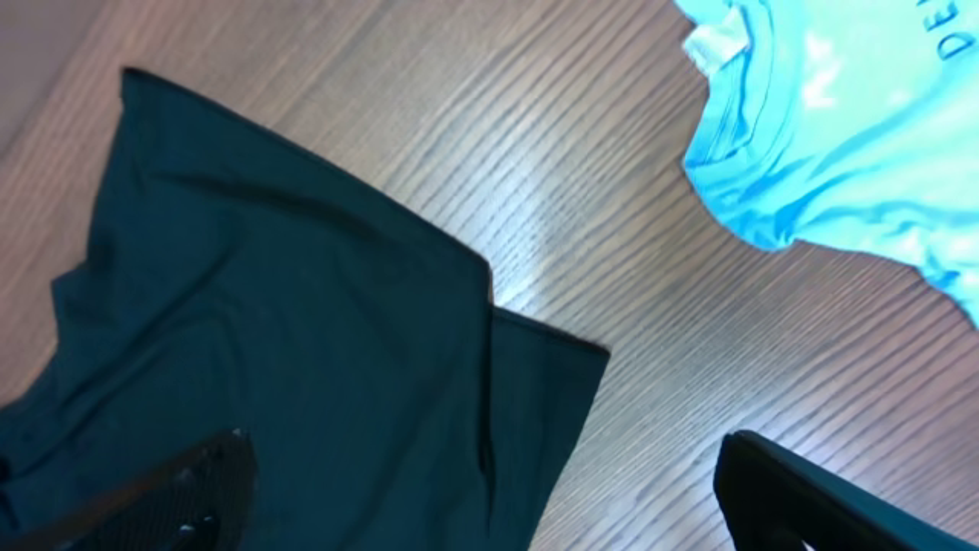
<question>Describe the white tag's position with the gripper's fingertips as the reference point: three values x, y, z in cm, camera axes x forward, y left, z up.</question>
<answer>20.4, -14.0, 17.4</answer>
